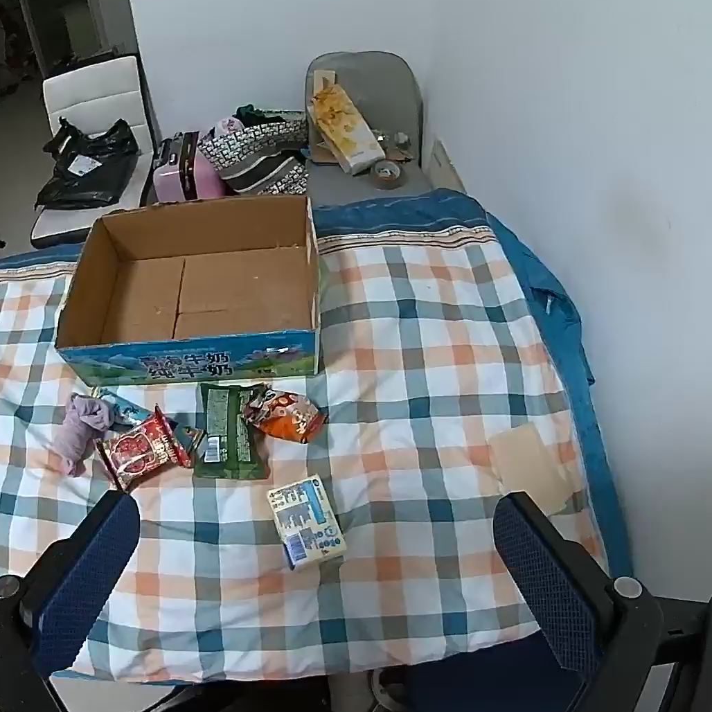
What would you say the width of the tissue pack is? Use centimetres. 6.6
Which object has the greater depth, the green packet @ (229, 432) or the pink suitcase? pink suitcase
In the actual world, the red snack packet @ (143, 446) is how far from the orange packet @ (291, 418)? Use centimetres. 17.9
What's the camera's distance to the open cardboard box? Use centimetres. 55.0
